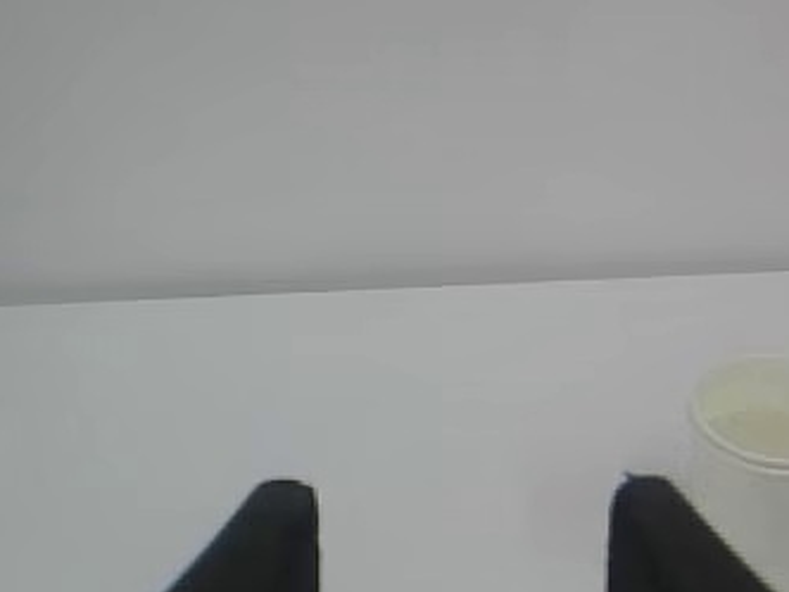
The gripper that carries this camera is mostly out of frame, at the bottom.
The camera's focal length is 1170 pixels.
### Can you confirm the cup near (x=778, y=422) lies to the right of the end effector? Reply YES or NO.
YES

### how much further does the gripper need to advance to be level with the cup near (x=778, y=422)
About 0.356m

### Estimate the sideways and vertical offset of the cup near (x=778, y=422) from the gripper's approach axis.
Right: 0.144m and down: 0.180m

